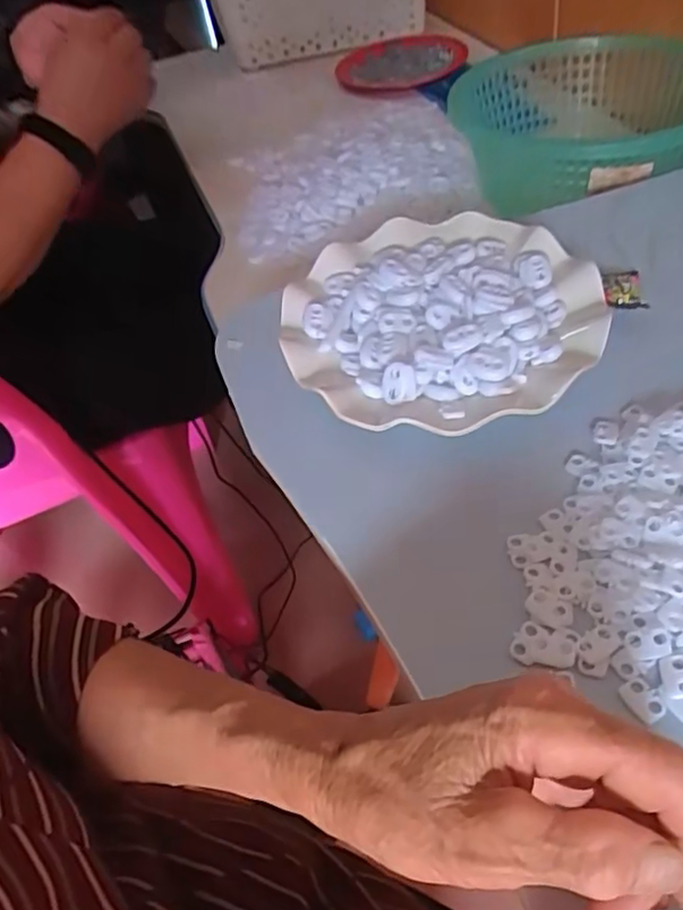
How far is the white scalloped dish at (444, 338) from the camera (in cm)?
37.9
